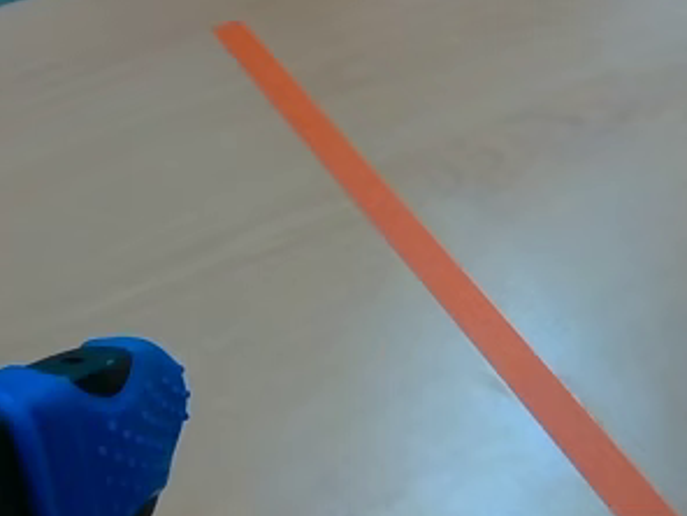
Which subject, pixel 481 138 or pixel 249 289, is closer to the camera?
pixel 249 289

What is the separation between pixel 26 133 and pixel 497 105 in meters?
0.248

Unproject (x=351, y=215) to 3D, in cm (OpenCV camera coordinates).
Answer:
(0.5, -2.0, 44.4)

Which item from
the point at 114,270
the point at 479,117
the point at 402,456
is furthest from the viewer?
the point at 479,117

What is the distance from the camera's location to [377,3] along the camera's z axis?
558 millimetres

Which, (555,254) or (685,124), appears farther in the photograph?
(685,124)

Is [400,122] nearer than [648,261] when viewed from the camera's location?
No

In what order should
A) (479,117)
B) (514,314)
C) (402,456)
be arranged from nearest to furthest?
1. (402,456)
2. (514,314)
3. (479,117)

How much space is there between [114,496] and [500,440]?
272mm

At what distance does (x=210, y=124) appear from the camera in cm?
49.9

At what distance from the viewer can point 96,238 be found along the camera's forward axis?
452 mm

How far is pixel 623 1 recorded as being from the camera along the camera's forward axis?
0.538 meters

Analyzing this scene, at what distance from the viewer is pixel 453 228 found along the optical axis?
43.2cm

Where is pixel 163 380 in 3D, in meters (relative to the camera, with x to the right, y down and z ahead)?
(-0.020, 0.014, 0.108)

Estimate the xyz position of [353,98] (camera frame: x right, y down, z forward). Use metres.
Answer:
(0.007, -0.084, 0.501)

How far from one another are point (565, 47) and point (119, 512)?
462 mm

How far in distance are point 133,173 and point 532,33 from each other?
0.768ft

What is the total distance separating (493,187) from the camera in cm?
44.8

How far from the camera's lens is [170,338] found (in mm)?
407

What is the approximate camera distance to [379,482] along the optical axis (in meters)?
0.349

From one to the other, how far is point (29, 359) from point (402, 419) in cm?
16.4

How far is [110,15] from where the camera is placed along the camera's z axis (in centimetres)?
57.4
